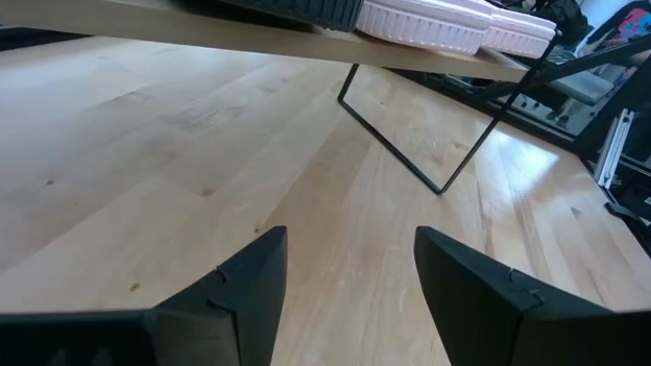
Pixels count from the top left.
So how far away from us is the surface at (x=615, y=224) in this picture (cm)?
46.5 cm
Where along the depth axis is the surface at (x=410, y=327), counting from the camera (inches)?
8.8 in
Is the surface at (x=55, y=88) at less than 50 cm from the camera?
yes
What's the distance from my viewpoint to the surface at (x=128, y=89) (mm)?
335 mm
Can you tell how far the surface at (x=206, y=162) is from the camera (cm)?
28.7 cm
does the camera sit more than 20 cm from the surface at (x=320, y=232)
yes
